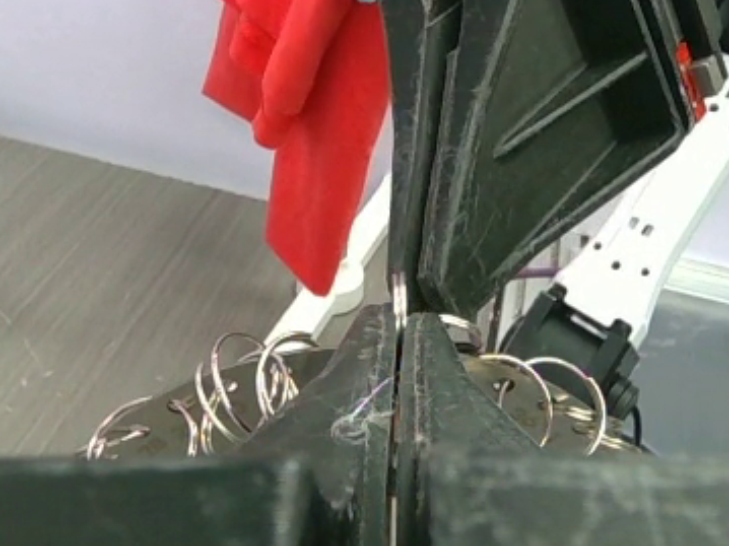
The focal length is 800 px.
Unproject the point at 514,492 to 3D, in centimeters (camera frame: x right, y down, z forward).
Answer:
(0.6, 0.9, 3.4)

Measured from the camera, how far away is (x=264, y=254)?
0.749m

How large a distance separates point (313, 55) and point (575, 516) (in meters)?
0.423

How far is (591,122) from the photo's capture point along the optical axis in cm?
18.4

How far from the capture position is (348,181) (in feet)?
1.592

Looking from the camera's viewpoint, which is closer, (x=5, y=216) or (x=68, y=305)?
(x=68, y=305)

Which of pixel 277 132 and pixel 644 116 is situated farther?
pixel 277 132

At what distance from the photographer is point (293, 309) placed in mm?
668

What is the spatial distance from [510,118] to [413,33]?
32mm

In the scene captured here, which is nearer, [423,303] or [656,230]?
[423,303]

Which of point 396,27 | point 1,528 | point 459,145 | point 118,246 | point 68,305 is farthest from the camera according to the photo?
point 118,246

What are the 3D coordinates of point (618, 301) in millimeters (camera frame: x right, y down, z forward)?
(158, 17, 488)

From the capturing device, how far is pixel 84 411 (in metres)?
0.587

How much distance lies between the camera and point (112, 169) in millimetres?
830

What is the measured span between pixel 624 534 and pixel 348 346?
0.092m

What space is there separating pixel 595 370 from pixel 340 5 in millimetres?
261

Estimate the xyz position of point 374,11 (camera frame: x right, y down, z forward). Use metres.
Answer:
(0.005, -0.136, 0.408)

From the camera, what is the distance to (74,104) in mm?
881

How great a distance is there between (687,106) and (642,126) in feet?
0.037

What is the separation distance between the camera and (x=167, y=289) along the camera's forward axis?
0.697 m

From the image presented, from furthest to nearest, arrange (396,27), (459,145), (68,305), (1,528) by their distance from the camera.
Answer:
(68,305) > (396,27) > (459,145) > (1,528)

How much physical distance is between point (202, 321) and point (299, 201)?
0.195 metres

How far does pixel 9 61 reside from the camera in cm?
87.0
